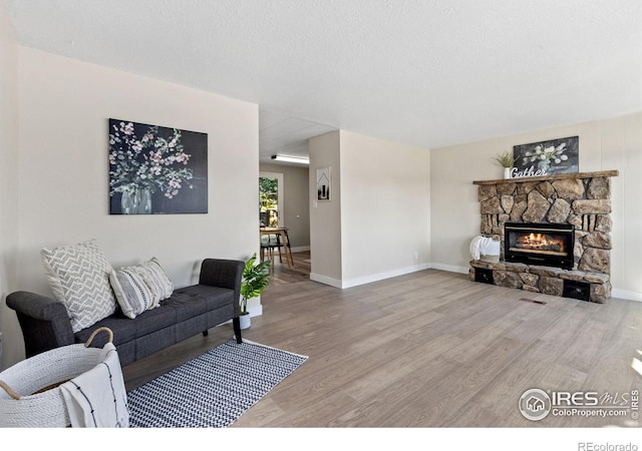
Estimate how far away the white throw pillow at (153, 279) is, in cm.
226.0
